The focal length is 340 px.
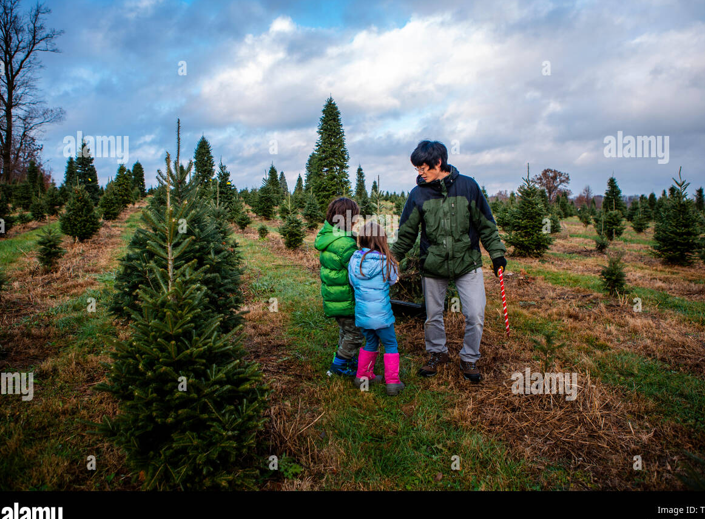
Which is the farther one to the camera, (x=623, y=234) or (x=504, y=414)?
(x=623, y=234)

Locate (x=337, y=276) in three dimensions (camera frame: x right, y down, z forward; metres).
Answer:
(-0.18, 0.20, 4.12)

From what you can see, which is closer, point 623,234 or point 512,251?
point 512,251

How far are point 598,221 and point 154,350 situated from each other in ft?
86.5

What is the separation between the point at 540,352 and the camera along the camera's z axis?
4810mm

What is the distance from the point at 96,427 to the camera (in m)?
2.58

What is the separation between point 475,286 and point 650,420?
215cm

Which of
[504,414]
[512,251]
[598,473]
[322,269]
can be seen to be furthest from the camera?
[512,251]

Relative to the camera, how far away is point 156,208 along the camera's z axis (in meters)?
5.32

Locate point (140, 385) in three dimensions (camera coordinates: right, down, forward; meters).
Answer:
(-1.57, 0.94, 2.57)

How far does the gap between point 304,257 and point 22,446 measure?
10.1m

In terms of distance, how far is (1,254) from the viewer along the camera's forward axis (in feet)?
39.2

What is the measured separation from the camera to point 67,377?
4.33 m

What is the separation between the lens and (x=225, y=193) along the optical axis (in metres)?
26.7

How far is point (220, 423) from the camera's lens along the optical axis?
98.8 inches

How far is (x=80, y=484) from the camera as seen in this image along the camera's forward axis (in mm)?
2767

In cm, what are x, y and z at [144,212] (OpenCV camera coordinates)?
(-190, -43, 315)

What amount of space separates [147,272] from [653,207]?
144ft

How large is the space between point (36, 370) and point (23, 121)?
1162 inches

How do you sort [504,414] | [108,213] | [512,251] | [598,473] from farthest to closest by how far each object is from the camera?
[108,213]
[512,251]
[504,414]
[598,473]

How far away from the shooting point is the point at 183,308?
8.69 ft

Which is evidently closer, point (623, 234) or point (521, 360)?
point (521, 360)

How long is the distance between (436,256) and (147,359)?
10.1ft
